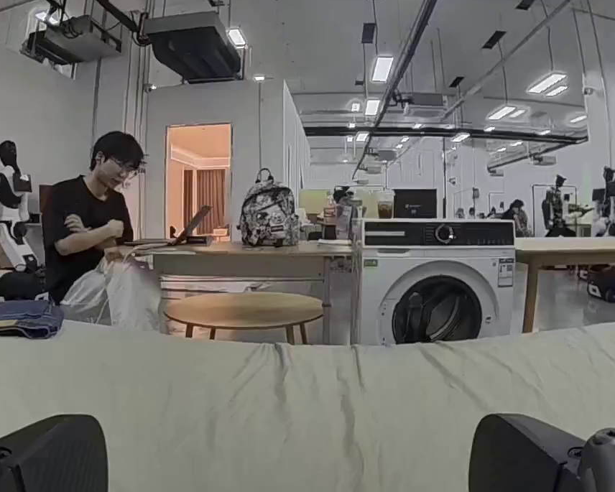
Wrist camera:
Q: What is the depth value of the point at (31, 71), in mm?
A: 4586 mm
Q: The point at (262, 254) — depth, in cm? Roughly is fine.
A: 157 cm
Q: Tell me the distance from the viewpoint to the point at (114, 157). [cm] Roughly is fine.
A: 162 cm
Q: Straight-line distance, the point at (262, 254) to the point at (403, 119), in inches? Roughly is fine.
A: 301 in
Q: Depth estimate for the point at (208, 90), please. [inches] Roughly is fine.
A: 255 in
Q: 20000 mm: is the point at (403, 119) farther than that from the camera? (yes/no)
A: no
